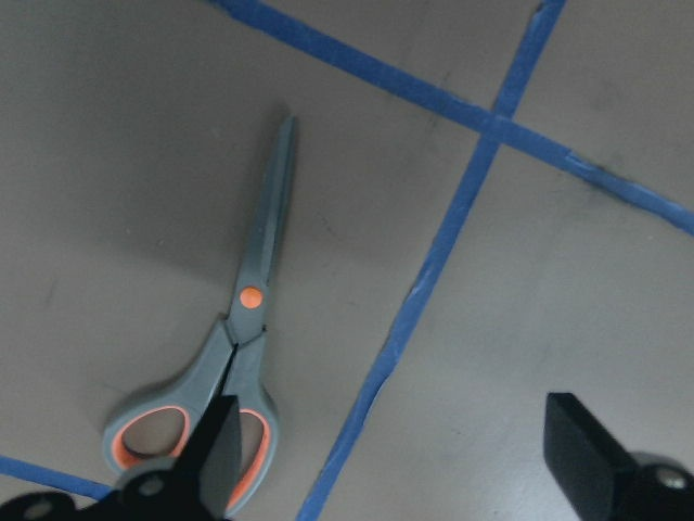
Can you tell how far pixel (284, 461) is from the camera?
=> 9.9 inches from the camera.
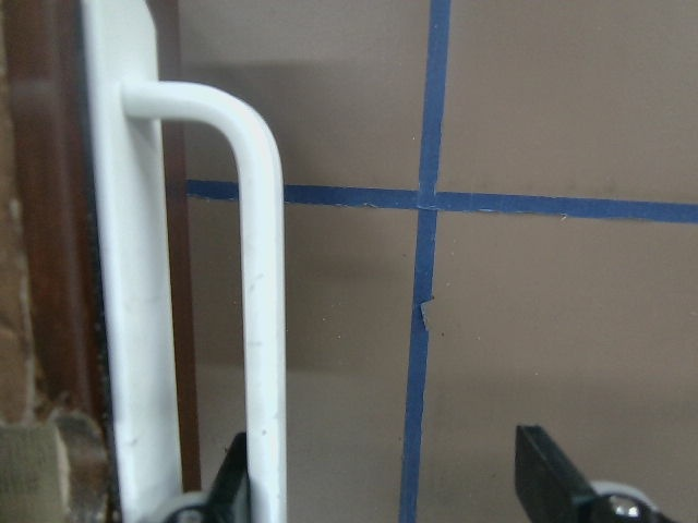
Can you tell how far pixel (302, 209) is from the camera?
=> 10.5 inches from the camera.
